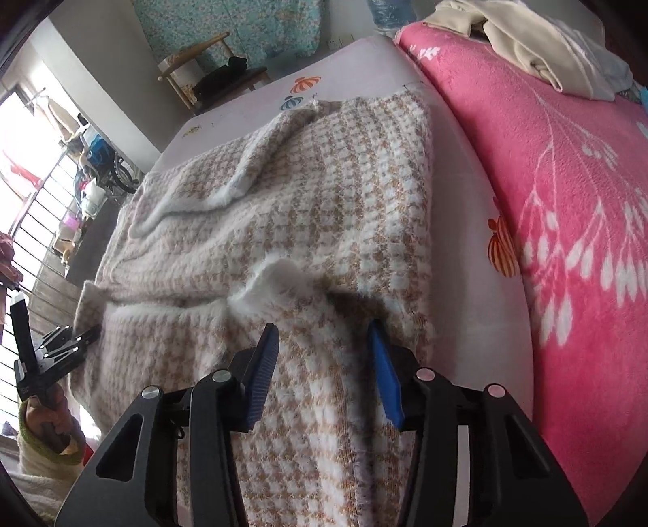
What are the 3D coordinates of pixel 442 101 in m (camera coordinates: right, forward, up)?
(0.124, 0.192, 0.172)

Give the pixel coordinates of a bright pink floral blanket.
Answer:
[567,203]

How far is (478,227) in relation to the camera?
0.125 m

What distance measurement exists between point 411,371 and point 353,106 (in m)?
0.222

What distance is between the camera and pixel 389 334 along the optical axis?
11.0cm

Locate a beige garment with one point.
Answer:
(526, 45)

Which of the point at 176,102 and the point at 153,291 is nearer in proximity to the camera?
the point at 153,291

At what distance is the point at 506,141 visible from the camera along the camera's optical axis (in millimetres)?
134

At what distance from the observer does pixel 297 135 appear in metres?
0.199

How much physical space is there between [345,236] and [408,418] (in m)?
0.102

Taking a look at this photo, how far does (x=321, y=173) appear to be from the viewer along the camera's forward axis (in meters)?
0.176

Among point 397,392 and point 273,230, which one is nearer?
point 397,392

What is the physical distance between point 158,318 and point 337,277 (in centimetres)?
15.1

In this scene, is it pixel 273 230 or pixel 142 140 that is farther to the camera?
pixel 142 140

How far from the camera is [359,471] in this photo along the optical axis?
0.263 ft

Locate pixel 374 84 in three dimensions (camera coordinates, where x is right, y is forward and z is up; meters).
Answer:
(0.065, 0.238, 0.223)

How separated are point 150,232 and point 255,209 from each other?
0.525ft

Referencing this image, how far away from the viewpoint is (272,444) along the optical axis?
0.366 feet

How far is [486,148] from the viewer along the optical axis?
0.507 ft
